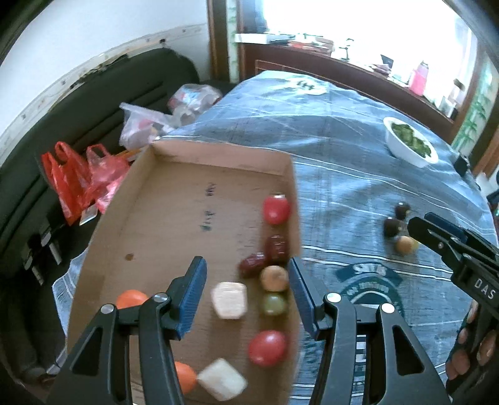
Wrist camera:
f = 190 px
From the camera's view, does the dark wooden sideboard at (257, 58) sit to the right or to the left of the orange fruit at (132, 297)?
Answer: right
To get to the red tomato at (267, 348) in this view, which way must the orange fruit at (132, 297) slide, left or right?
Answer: right
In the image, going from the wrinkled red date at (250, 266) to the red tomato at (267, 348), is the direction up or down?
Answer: down
